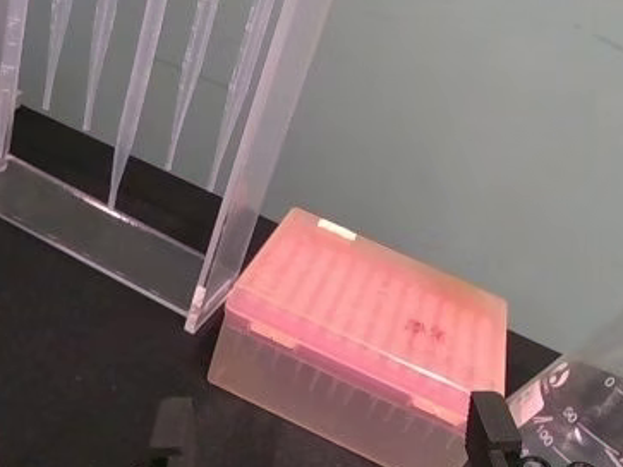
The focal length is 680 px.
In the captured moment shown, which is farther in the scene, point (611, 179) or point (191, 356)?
point (611, 179)

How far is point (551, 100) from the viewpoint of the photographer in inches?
24.77

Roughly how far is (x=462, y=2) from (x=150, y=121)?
36.5 centimetres

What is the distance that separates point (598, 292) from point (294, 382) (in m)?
0.520

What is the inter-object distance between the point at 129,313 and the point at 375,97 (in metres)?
0.430

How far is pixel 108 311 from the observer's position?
12.17 inches

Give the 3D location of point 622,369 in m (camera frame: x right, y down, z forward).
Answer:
(0.115, 0.051, 0.259)

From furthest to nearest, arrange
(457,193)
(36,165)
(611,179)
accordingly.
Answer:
(457,193) > (611,179) > (36,165)

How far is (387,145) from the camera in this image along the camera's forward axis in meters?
0.696

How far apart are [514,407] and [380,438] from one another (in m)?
0.058

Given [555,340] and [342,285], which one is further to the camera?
[555,340]

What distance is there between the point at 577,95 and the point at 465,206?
0.503 feet

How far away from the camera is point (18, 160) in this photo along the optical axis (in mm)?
367

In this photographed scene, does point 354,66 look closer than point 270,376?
No

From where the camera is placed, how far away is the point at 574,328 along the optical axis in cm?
73.0

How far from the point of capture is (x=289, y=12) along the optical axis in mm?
243

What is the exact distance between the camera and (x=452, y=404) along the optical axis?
26.1 cm

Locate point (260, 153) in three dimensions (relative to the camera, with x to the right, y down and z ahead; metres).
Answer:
(-0.022, -0.033, 0.281)

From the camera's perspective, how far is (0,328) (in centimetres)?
28.0

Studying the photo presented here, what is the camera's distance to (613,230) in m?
0.669

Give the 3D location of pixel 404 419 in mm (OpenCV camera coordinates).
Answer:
(36, 73, 271)

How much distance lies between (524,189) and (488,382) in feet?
1.448

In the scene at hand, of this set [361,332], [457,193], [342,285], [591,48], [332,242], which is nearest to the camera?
[361,332]
